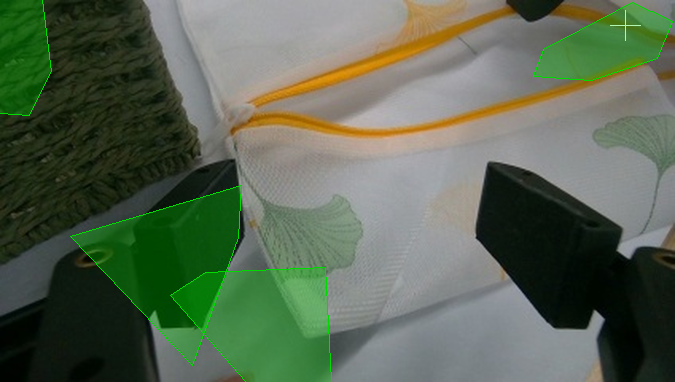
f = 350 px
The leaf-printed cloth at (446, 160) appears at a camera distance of 15.9 centimeters.
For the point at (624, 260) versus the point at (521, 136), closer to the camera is the point at (624, 260).
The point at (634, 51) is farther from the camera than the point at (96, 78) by 13.9 centimeters.
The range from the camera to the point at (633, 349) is 6.2 centimeters.
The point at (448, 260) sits 13.3 centimeters from the camera.
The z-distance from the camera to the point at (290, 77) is 17.2 centimeters.
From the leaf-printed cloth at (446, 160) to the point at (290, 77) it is 8.6 centimeters.
